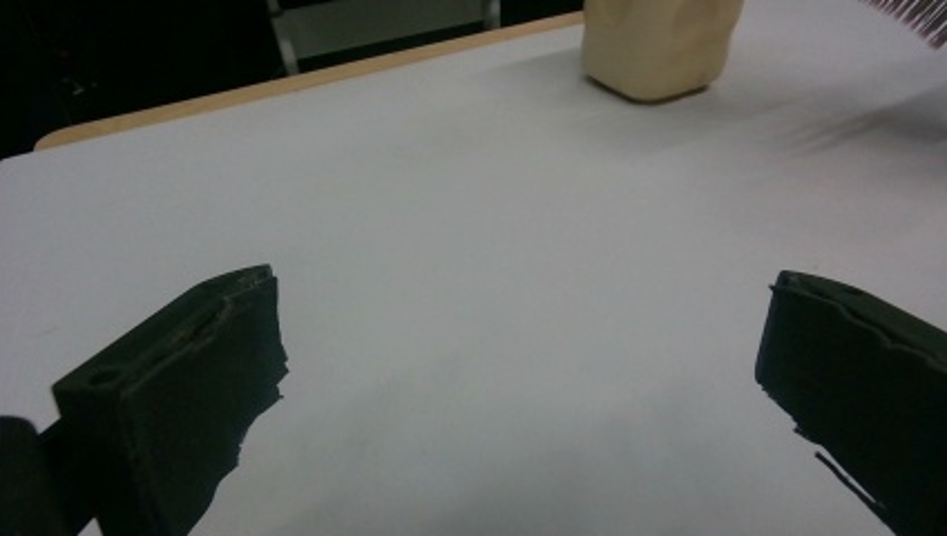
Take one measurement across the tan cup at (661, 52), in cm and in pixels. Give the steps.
Physical span: about 9.7 cm
Endpoints: (581, 52), (727, 52)
Span in the image = 727 - 581 = 146 px
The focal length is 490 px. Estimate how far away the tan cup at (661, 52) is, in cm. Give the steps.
Depth = focal length * physical span / span in the image = 490 * 9.7 / 146 = 32.6 cm
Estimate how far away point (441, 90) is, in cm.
37.1
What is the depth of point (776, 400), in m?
0.087
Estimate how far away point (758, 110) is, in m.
0.322
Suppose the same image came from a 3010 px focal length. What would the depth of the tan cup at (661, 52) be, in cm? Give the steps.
Depth = focal length * physical span / span in the image = 3010 * 9.7 / 146 = 200.0 cm
